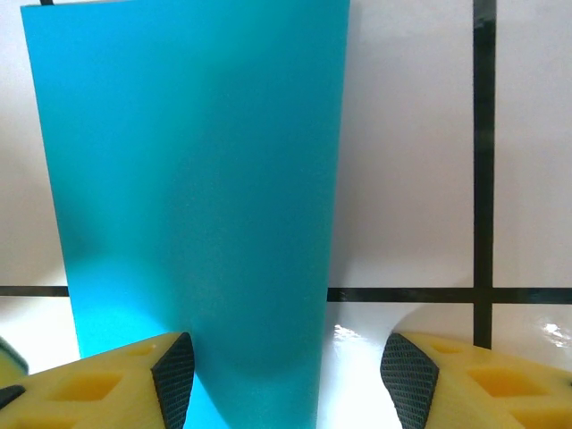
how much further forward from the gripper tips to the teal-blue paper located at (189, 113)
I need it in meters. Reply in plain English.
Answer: Projected onto the approach axis, the distance from the fingertips to the teal-blue paper located at (189, 113) comes to 0.016 meters.
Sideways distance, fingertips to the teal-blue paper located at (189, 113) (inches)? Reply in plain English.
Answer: The lateral offset of the teal-blue paper located at (189, 113) from the gripper fingertips is 1.0 inches left.
